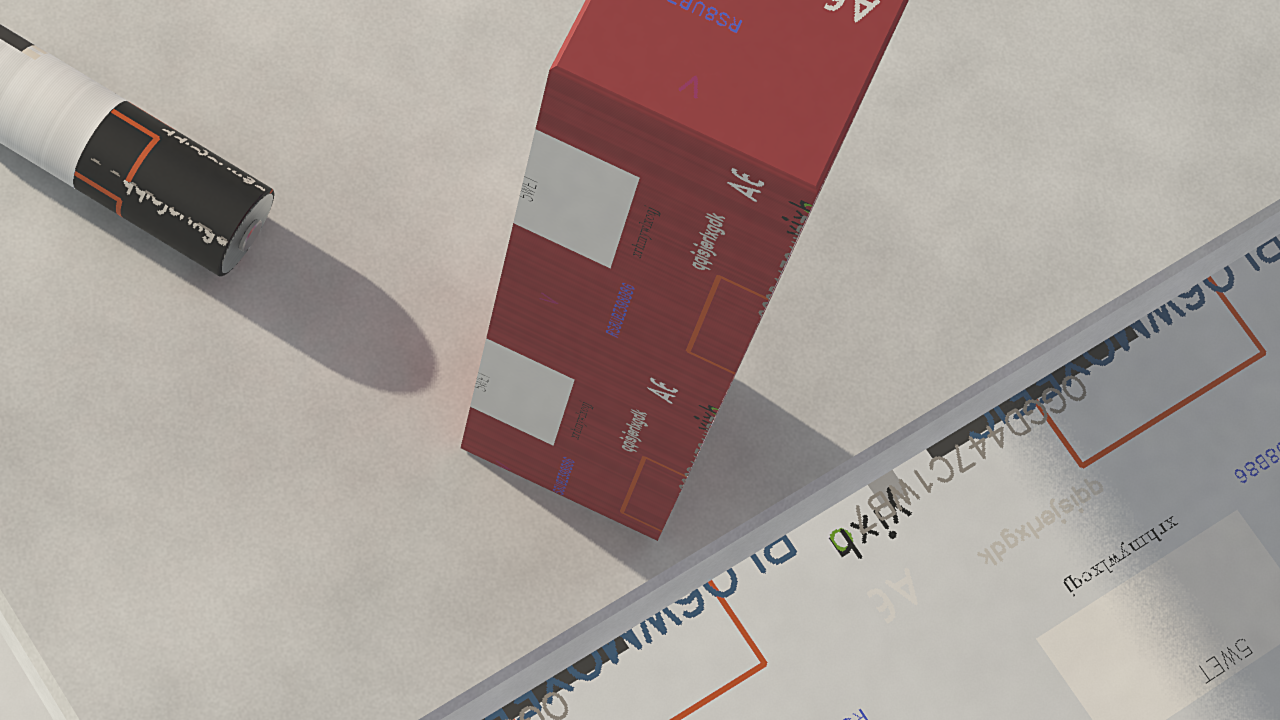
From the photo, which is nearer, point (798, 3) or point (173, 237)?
point (798, 3)

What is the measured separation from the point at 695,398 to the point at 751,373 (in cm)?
9.1

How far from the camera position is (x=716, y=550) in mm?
620

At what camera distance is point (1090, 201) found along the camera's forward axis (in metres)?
0.658

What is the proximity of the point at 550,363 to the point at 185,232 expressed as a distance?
0.314 feet

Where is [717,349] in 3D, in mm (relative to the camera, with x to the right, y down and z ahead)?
(13, -2, 519)

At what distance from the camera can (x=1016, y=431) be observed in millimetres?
1402

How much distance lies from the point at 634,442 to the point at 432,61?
0.118 metres

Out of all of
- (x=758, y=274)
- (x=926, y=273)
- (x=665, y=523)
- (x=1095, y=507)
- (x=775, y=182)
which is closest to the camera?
(x=775, y=182)

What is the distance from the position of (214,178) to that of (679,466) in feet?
0.377

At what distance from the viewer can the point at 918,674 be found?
1.354m

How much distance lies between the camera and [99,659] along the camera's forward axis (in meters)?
0.593

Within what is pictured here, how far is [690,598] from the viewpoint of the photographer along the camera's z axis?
1353mm

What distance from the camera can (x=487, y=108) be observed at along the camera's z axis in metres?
0.646

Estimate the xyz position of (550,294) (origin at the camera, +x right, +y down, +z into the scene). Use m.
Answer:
(-0.016, -0.011, 0.529)

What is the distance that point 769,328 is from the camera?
63.7cm

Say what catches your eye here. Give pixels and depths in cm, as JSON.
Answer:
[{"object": "battery", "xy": [127, 158], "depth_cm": 60.9}]

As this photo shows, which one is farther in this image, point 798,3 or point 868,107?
point 868,107
